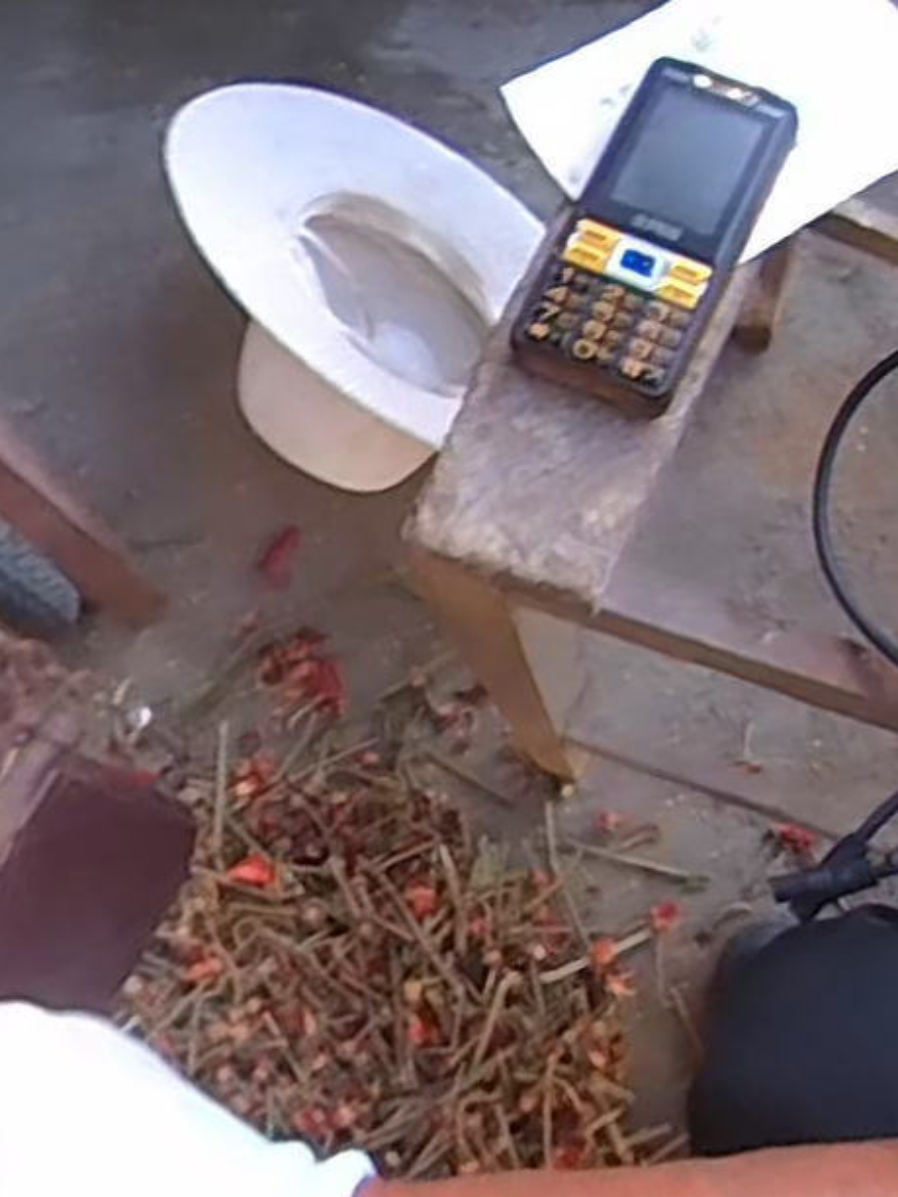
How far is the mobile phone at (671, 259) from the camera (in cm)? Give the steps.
Edges: (728, 78), (574, 390)
Real size across the view ≈ 12.1 cm
Size in pixels = √((728 − 574)² + (390 − 78)²) = 348 px
Focal length ≈ 1270 px
Depth = focal length × real size / size in pixels = 1270 × 12.1 / 348 = 44.2 cm
